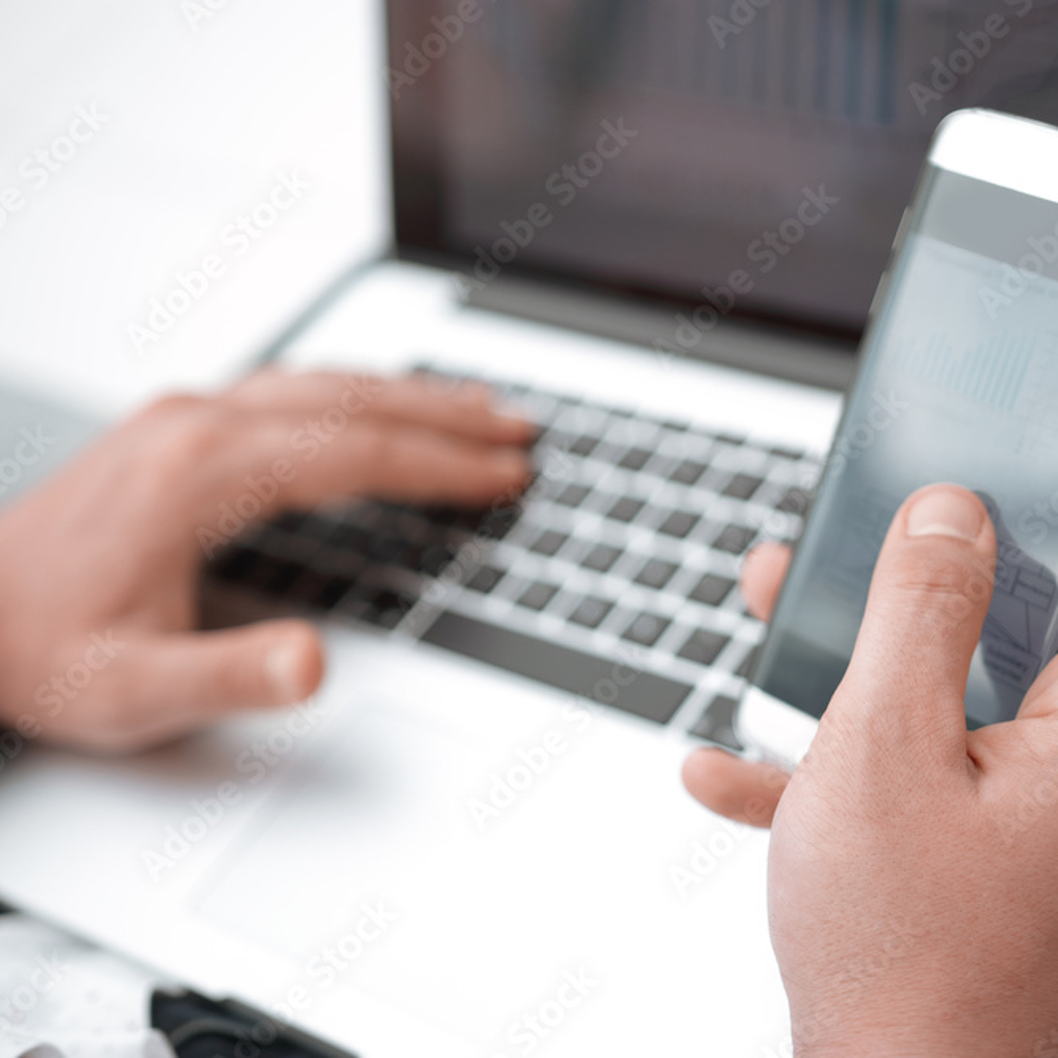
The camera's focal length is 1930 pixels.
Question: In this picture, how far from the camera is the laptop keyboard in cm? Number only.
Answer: 55.5

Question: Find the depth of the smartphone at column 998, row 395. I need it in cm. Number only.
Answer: 46.1

